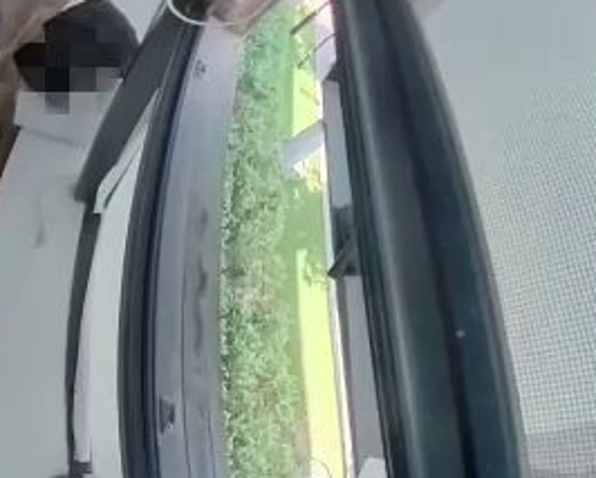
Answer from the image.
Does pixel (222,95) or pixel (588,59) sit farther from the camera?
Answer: pixel (222,95)
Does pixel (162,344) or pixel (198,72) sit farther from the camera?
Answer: pixel (198,72)
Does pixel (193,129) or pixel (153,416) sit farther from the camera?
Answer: pixel (193,129)
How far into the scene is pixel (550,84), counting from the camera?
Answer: ~291 millimetres
